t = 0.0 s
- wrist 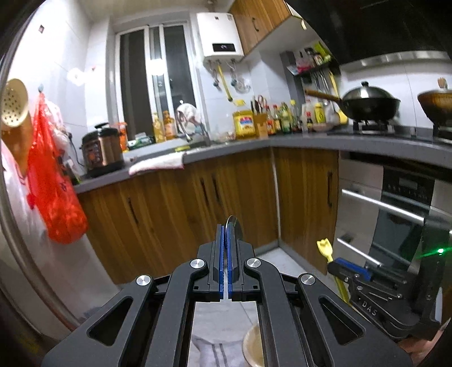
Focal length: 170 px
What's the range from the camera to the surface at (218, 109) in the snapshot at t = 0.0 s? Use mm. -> 1384 mm
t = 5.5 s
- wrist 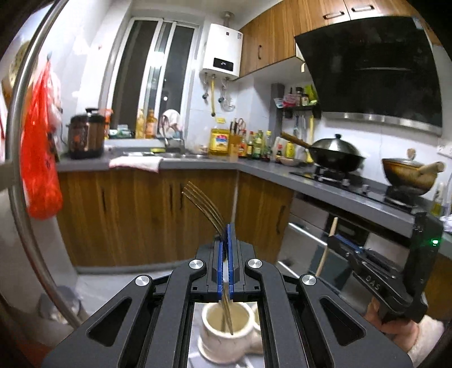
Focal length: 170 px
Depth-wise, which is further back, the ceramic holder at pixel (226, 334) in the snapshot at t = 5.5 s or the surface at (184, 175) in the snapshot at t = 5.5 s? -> the surface at (184, 175) in the snapshot at t = 5.5 s
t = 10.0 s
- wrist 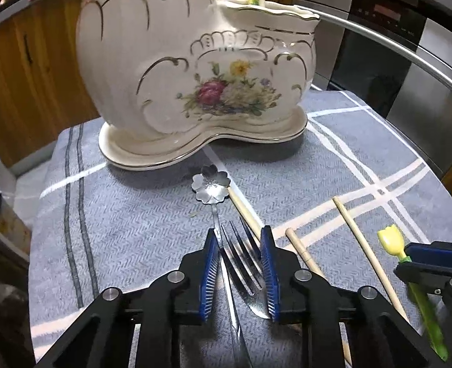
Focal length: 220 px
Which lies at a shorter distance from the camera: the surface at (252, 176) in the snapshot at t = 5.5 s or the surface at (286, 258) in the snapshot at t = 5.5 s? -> the surface at (286, 258) in the snapshot at t = 5.5 s
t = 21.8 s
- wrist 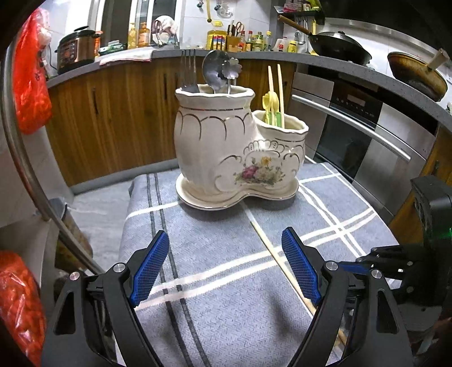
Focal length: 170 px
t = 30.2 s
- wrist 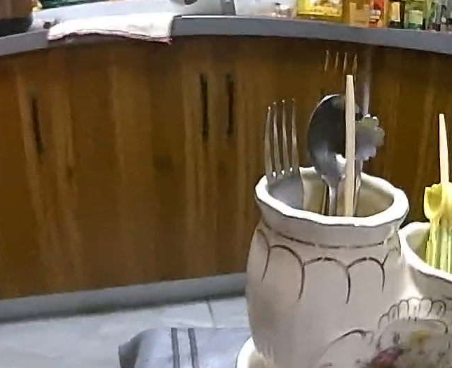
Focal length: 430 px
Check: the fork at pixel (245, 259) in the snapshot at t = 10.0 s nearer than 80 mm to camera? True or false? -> false
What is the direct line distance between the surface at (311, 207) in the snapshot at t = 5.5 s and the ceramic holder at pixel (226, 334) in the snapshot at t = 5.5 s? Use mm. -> 594 mm
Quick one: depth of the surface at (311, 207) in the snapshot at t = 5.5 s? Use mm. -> 652 mm
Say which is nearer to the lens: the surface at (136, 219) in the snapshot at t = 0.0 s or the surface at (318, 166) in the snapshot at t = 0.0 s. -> the surface at (318, 166) in the snapshot at t = 0.0 s
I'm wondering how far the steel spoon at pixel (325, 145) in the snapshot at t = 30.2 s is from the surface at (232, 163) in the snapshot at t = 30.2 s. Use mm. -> 865 mm
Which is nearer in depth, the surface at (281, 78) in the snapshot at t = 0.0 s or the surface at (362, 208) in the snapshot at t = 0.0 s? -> the surface at (362, 208) in the snapshot at t = 0.0 s
